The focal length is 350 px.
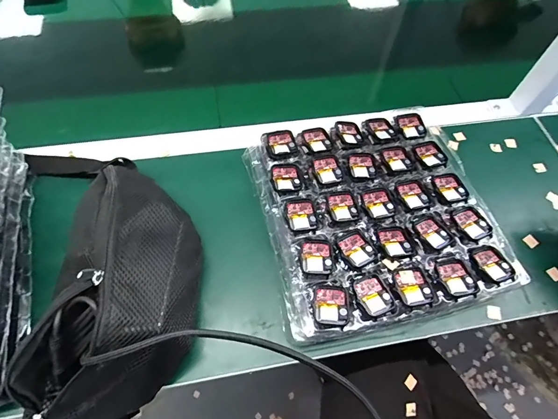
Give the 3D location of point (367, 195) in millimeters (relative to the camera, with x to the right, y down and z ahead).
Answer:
(111, -17, 440)

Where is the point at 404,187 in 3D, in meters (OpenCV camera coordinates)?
(0.159, -0.028, 0.448)

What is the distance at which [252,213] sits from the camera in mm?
469

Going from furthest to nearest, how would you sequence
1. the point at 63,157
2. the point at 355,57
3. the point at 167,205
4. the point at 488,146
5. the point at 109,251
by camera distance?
the point at 355,57 > the point at 488,146 > the point at 63,157 > the point at 167,205 > the point at 109,251

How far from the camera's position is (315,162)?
45.8 cm

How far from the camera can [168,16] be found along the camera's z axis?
3.786 ft

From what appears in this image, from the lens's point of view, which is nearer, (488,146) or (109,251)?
(109,251)

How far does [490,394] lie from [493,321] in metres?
0.845

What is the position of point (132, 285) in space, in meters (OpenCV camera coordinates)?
(-0.133, 0.069, 0.320)

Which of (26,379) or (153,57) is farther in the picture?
(153,57)

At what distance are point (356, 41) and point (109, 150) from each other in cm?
67.0

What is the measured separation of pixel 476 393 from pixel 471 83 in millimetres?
880

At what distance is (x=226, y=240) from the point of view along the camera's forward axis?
0.457m

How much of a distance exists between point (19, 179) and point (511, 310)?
2.036 feet

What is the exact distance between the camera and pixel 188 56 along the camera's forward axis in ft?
4.129

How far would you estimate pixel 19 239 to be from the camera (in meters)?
0.405

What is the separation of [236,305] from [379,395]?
230mm

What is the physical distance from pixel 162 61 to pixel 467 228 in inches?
46.68

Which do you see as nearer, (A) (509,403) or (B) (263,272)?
(B) (263,272)

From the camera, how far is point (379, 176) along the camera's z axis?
461mm

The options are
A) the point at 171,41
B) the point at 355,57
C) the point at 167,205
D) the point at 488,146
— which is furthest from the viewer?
the point at 171,41

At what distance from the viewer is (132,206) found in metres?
0.365

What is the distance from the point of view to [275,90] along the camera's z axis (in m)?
0.572
